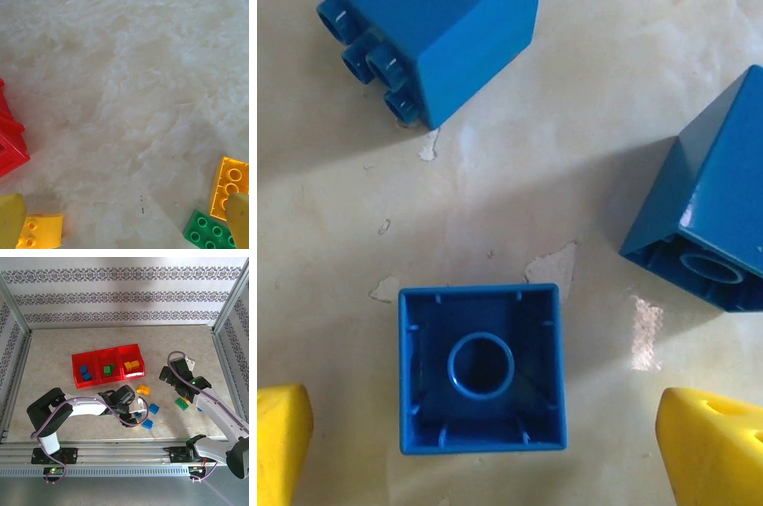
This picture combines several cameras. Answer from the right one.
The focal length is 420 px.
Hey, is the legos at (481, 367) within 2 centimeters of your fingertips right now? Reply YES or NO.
YES
